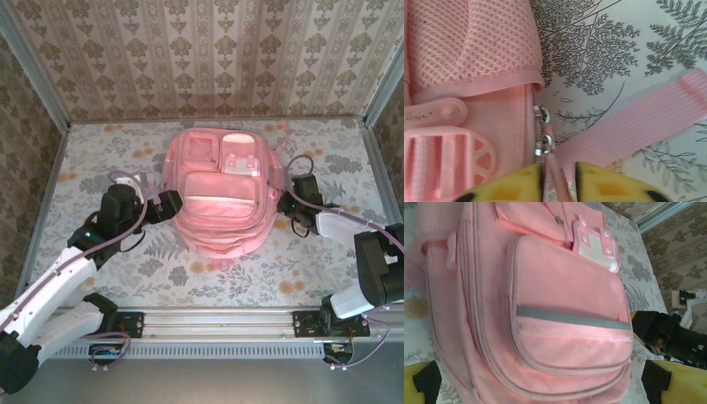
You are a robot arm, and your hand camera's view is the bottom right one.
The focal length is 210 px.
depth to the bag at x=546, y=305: 21.5 cm.
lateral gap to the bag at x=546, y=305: 0.7 cm to the right.
